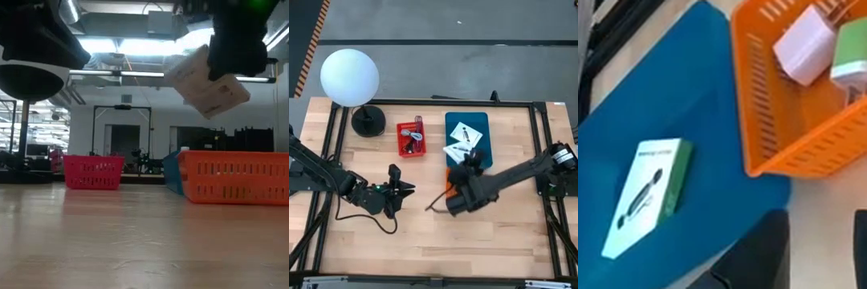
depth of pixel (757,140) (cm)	31.5
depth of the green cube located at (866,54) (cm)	28.9
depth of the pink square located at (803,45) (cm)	34.6
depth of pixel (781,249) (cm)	8.5
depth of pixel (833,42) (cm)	33.7
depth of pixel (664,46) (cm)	43.9
